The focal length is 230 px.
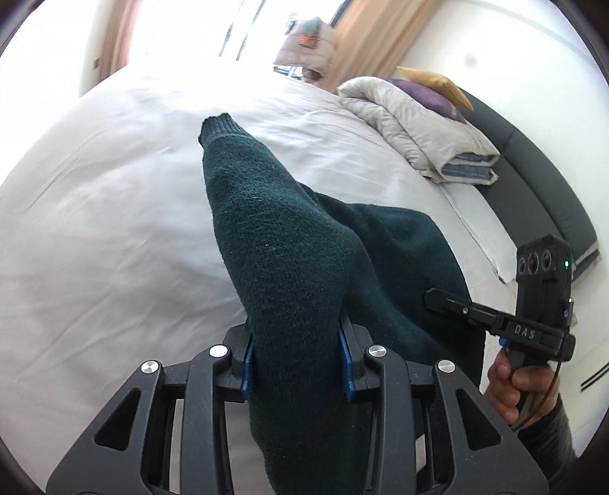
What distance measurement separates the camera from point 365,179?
0.641 metres

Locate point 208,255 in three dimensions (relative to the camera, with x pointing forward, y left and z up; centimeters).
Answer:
(27.6, 11.3, -0.6)

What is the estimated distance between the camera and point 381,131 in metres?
1.058

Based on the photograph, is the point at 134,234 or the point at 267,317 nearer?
the point at 267,317

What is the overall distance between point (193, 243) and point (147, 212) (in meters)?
0.087

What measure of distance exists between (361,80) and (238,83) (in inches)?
29.77

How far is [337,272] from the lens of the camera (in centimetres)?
10.1

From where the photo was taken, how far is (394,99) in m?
0.956

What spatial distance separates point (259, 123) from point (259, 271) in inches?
24.94

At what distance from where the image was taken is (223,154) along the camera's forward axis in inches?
4.48

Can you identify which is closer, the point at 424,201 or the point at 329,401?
the point at 329,401

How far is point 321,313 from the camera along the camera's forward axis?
88 mm

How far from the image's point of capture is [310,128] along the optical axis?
2.389 feet

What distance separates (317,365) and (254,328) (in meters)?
0.028

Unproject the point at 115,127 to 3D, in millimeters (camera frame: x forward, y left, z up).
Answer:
(339, 399, 267)

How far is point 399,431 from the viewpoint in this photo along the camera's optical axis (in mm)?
42

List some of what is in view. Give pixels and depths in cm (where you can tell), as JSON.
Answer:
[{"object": "dark headboard", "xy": [544, 182]}, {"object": "folded grey duvet", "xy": [418, 126], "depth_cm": 90.6}, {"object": "ribbed cuff", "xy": [214, 127]}, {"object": "dark green knitted sweater", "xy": [289, 243], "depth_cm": 9.4}, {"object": "white bed", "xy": [95, 228]}]

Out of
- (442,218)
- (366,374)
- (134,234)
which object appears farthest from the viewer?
(442,218)
